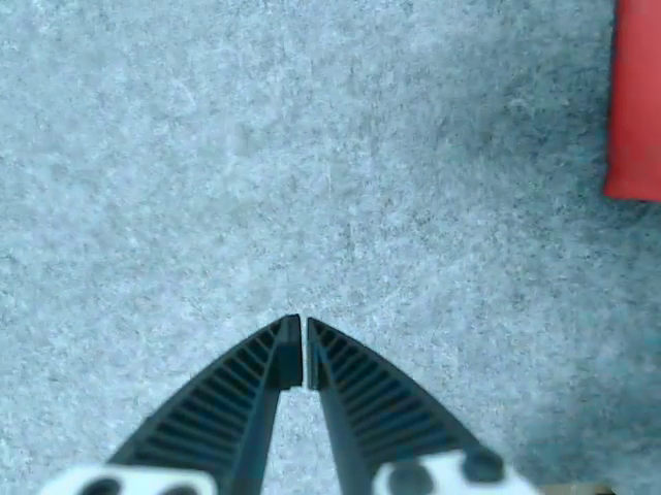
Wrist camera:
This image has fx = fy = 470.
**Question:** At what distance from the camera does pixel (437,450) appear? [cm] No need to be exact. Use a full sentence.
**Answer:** In this image, the depth of pixel (437,450) is roughly 8 cm.

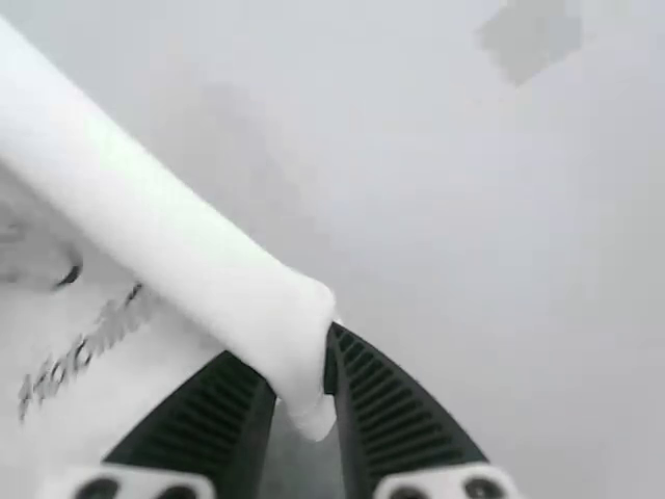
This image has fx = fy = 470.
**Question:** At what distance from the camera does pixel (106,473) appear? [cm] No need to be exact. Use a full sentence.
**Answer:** In this image, the depth of pixel (106,473) is roughly 7 cm.

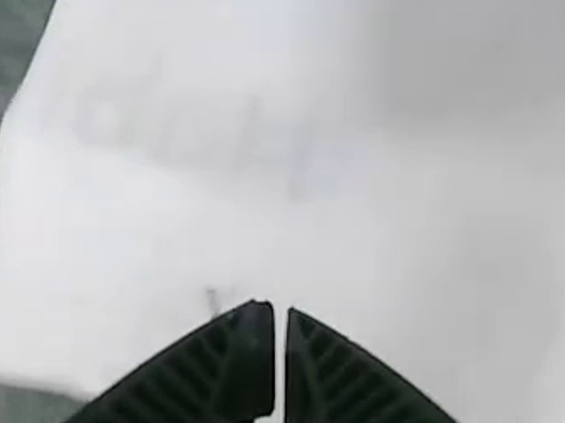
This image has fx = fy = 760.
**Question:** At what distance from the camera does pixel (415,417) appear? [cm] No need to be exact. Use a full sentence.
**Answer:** In this image, the depth of pixel (415,417) is roughly 10 cm.

